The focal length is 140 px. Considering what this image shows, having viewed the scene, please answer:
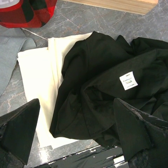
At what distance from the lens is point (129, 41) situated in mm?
384

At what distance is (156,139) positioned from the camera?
7.1 centimetres

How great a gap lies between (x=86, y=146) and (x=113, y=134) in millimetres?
105

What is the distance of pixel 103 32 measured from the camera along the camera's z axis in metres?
0.37

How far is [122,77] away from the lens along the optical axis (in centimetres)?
29.2

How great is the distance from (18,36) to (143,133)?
1.092ft

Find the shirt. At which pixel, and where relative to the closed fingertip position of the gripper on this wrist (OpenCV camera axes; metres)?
[111,91], offset (0.065, -0.004, 0.141)

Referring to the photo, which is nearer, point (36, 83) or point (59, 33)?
point (36, 83)

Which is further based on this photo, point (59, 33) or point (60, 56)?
point (59, 33)

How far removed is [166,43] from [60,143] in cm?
38.7

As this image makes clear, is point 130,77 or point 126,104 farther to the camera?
point 130,77

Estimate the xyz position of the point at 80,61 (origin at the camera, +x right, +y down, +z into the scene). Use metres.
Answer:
(-0.008, -0.049, 0.295)

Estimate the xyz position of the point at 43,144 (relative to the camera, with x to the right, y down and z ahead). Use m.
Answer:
(-0.094, 0.141, 0.311)

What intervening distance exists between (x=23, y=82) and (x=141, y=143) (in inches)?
10.94

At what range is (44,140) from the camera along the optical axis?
12.22 inches

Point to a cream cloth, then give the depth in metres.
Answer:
(39,84), 0.311 metres

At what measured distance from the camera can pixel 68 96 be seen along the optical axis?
26.8 centimetres

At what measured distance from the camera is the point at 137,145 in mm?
92

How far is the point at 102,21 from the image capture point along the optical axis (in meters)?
0.37
